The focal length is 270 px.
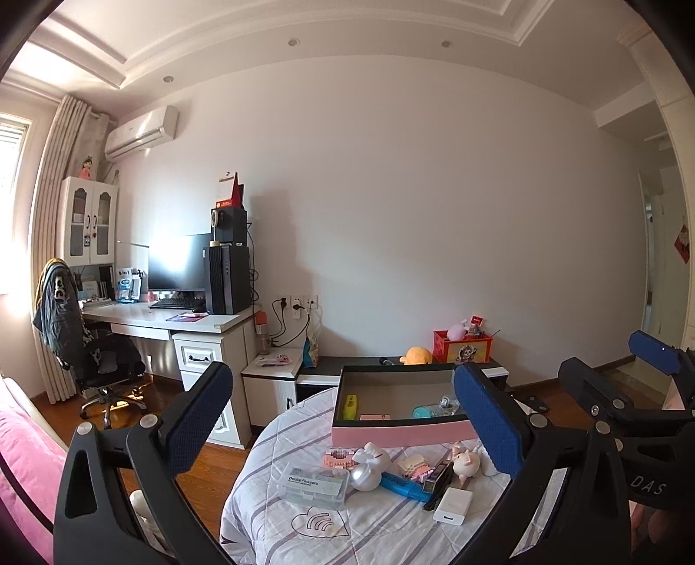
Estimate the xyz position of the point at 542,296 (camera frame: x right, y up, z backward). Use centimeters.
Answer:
(149.1, -7.6, -157.5)

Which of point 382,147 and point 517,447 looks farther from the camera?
point 382,147

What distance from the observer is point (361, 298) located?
5.390 feet

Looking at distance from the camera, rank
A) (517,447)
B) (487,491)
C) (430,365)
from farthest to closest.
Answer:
(430,365)
(487,491)
(517,447)

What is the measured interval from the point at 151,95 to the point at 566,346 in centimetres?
425.3

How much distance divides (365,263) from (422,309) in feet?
1.522

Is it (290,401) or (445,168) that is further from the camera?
(445,168)

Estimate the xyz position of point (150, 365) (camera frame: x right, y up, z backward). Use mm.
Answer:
(-1686, -700, -1844)

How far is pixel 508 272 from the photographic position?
1.580m

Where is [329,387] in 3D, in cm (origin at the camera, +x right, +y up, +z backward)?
(-5.8, -52.2, -130.9)

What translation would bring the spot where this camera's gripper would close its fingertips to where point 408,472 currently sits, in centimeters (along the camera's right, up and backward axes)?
(10.0, -23.9, -18.5)

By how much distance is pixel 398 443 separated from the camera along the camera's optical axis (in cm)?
39.4

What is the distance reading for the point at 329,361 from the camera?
1585mm

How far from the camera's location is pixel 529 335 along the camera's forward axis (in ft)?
5.259

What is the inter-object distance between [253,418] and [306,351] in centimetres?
51.1

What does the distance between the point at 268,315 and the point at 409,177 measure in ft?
4.138

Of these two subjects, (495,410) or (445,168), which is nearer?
(495,410)

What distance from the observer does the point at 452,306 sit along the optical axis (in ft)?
5.312

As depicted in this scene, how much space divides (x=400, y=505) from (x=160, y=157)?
249.0 centimetres

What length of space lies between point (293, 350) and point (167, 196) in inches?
59.28

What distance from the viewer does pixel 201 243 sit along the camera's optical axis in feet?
4.965

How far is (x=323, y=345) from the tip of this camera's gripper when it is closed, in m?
1.588

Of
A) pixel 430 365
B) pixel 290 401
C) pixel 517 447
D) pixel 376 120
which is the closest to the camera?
pixel 517 447

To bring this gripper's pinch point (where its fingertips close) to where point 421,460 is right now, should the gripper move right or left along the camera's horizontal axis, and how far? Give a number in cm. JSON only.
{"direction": "right", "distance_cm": 12.1}

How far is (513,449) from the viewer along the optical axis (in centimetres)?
5.9

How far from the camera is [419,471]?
1.006ft

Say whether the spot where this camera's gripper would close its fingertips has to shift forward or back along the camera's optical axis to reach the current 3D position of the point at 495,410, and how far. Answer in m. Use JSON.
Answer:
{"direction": "back", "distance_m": 0.055}
